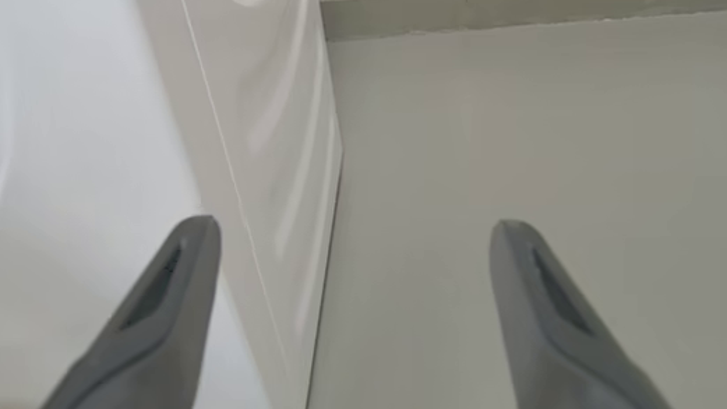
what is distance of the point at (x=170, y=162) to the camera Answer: 33.7 centimeters or so.
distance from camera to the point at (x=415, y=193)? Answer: 78.1 centimeters or so.
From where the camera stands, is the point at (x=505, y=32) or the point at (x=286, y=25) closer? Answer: The point at (x=286, y=25) is in front.
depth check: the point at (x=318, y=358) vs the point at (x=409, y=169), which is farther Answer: It would be the point at (x=409, y=169).
